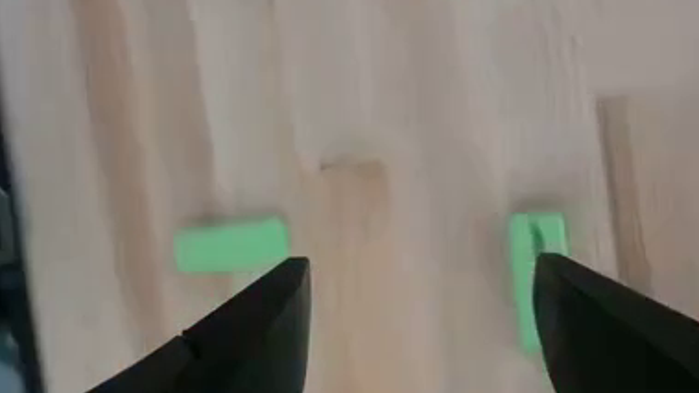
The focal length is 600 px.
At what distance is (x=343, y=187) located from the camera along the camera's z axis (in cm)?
27.0

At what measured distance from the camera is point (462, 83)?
24.5 cm

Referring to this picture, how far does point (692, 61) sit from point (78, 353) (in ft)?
1.104

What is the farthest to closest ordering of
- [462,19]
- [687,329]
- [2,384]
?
[2,384]
[462,19]
[687,329]

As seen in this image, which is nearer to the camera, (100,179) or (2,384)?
(100,179)

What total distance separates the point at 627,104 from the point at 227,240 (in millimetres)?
184

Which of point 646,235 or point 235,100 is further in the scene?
point 235,100

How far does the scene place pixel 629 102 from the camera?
0.219 metres

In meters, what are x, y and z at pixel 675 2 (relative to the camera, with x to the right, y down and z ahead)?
(0.118, -0.070, 0.210)

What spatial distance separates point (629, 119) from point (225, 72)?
0.182 m

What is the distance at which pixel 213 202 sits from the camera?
299 millimetres

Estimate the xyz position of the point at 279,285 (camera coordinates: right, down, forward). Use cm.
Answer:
(-1.1, 1.3, 9.3)

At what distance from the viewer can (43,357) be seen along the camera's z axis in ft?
1.171

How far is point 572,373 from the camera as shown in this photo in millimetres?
89

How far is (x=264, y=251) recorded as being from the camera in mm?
279

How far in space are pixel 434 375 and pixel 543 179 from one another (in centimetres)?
9.6

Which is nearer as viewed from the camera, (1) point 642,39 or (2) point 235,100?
(1) point 642,39

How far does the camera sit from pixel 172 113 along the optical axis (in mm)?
305

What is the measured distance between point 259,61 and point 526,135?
0.420ft

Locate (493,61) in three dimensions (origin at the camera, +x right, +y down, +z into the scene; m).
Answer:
(0.058, -0.054, 0.239)

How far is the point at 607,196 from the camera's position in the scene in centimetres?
22.5

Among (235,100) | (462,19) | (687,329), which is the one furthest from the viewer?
(235,100)
